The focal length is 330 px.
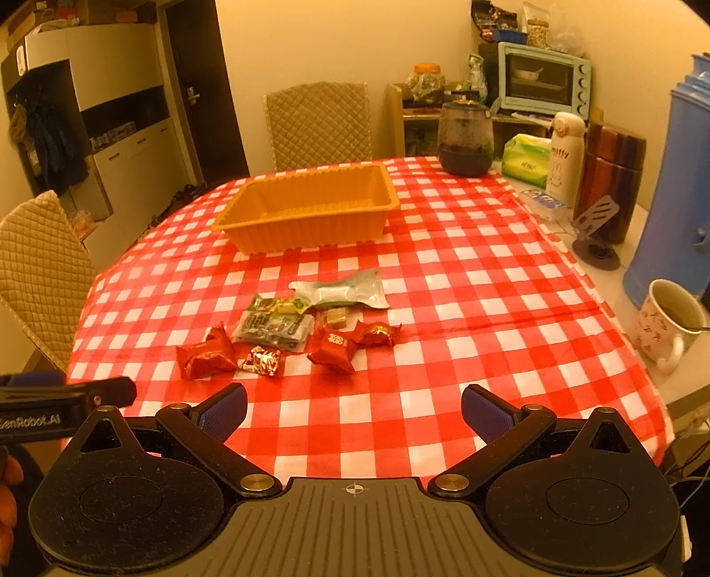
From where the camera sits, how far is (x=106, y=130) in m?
1.86

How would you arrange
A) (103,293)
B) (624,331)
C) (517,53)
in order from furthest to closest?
(517,53)
(103,293)
(624,331)

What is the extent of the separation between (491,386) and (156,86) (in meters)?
3.52

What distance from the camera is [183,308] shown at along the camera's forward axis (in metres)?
0.42

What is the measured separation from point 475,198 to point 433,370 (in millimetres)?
411

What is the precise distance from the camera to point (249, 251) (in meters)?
0.49

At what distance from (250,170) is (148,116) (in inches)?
74.90

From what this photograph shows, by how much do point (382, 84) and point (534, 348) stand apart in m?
1.46

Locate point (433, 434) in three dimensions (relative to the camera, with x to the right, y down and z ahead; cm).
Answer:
(6.6, 10.8, 26.0)

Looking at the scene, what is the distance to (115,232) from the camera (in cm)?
197.2

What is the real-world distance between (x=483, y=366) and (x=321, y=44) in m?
1.55

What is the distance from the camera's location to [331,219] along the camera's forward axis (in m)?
0.45

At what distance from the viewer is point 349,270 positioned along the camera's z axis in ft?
1.46

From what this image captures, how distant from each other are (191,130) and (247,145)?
2006mm

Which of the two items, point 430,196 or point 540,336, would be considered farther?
point 430,196

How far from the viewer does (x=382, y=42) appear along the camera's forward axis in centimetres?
115.4

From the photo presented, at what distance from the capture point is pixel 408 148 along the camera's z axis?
1.35m

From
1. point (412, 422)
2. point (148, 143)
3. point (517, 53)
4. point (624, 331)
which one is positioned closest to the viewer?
point (412, 422)

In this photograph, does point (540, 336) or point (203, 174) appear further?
point (203, 174)

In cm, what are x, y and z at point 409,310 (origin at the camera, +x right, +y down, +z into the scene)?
(6.2, 0.5, 37.5)

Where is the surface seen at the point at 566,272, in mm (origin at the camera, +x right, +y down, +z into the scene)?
(296, -48, 395)

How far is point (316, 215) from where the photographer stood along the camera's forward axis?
1.420 feet

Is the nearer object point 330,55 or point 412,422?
point 412,422
